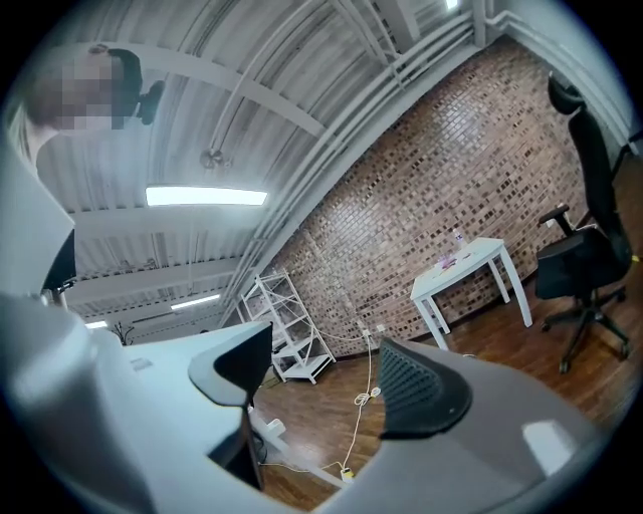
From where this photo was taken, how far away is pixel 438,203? 132cm
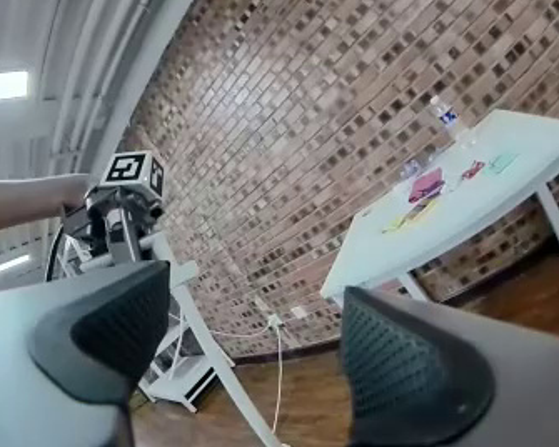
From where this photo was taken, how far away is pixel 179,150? 165cm
